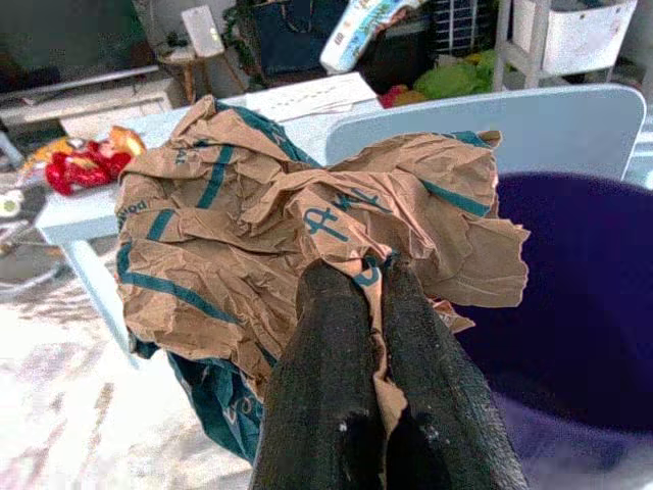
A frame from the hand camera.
<question>Would you say the point at [310, 219] or the point at [442, 365] is farther from the camera?</question>
<answer>The point at [310, 219]</answer>
<question>Along the viewing direction, how far away is the point at [158, 296] (cm)?</question>
<answer>11.3 centimeters</answer>
<question>What distance is the point at [321, 308] from the camera at (cm)?</question>
<answer>7.1 centimeters</answer>
<question>How far does the point at [393, 313] lie from the point of view of this shot (cm)?</question>
<answer>7.1 centimeters</answer>
